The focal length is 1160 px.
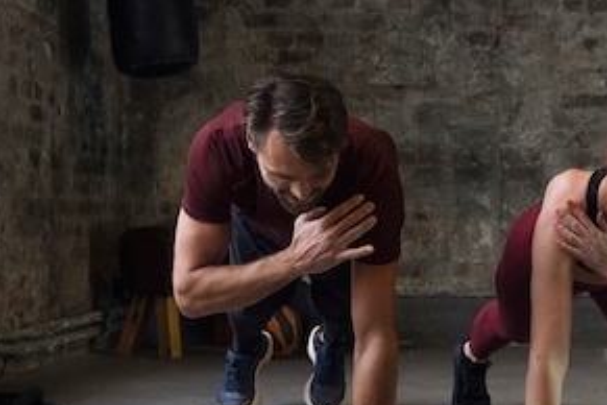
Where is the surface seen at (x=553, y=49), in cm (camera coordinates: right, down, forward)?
(141, -87, 651)

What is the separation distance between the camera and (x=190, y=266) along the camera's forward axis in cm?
299

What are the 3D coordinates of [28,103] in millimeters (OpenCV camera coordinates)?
(-1254, -449, 5485)

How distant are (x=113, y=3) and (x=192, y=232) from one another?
3198 mm

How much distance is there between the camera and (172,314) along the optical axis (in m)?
6.01

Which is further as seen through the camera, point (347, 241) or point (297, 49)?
point (297, 49)

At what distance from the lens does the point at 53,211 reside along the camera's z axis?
5.76m

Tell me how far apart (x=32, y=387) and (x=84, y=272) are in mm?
1542

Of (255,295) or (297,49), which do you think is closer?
(255,295)

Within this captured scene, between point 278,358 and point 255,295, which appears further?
point 278,358

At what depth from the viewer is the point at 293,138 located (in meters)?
2.50

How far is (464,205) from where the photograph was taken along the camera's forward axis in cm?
653

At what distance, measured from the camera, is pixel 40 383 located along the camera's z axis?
16.3ft

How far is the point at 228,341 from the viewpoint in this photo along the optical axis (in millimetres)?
6340

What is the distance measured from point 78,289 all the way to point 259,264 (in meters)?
3.26

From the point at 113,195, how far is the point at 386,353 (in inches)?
157

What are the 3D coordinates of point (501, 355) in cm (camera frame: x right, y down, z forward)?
(100, 77, 577)

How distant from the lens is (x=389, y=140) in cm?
289

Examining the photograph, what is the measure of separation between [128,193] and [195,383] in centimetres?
196

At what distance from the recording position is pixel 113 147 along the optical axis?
655cm

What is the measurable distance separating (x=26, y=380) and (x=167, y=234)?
1372 millimetres
